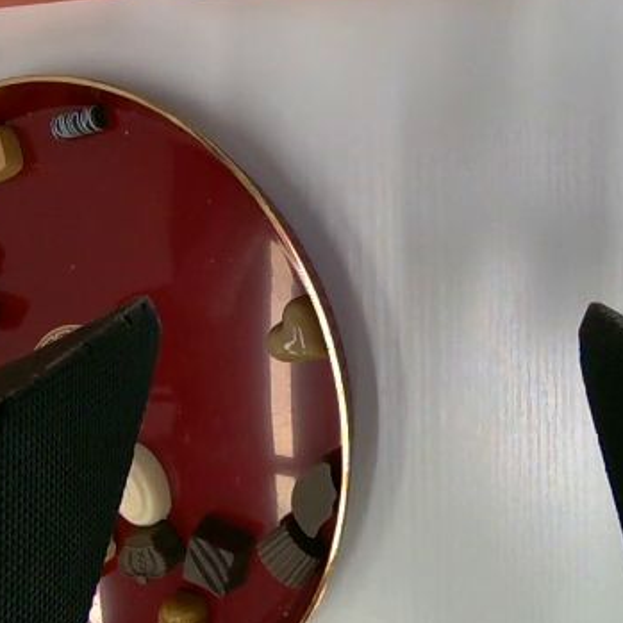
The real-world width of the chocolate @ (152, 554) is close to 2.8 centimetres.
